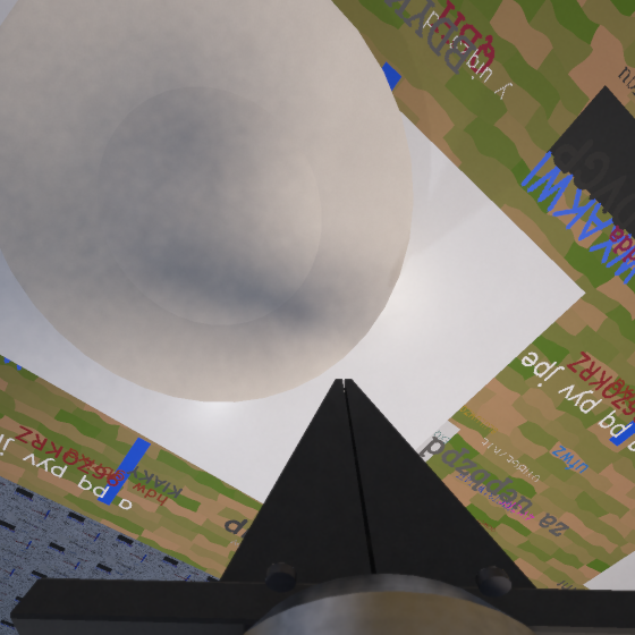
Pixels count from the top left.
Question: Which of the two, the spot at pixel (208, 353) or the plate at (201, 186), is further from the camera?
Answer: the spot at pixel (208, 353)

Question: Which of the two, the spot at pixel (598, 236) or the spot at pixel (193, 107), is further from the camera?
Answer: the spot at pixel (598, 236)

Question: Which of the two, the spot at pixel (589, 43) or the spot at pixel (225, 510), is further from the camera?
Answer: the spot at pixel (225, 510)

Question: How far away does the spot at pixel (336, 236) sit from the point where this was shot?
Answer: 0.182 m

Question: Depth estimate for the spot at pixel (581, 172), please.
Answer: 0.178 m

